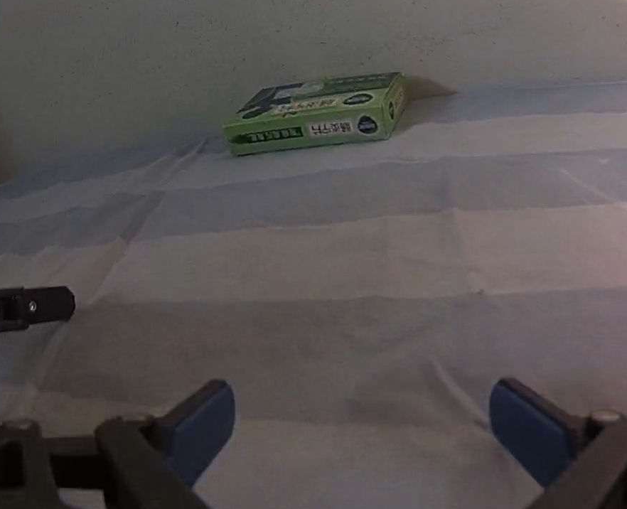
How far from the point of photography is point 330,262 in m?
0.247

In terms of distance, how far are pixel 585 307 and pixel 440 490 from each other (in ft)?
0.295

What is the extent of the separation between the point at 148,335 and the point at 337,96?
218 mm

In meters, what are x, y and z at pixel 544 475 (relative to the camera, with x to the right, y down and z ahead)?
(0.049, 0.048, 0.099)

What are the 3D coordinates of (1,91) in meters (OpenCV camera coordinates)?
(-0.345, -0.178, 0.487)

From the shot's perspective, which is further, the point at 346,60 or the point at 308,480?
the point at 346,60

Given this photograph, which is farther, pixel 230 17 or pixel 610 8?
pixel 230 17

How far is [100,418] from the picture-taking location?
0.676ft

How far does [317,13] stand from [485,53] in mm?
135

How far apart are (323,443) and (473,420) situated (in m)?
0.050

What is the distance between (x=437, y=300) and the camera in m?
0.206

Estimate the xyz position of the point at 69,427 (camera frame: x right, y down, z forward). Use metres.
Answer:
(-0.109, 0.074, 0.206)

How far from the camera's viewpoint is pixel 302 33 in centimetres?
39.9

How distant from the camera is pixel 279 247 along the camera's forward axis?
0.270 meters

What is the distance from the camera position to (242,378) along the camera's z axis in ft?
0.666

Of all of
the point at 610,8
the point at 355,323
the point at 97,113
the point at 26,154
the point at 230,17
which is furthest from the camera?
the point at 26,154

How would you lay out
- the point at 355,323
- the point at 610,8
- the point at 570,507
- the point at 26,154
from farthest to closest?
1. the point at 26,154
2. the point at 610,8
3. the point at 355,323
4. the point at 570,507

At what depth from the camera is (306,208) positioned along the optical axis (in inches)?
11.57

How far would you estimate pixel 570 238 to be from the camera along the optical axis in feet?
0.691

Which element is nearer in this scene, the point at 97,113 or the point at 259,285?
the point at 259,285

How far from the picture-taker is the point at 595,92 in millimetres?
332

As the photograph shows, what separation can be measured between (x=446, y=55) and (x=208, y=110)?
21.3cm

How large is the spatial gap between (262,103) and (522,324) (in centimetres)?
28.5
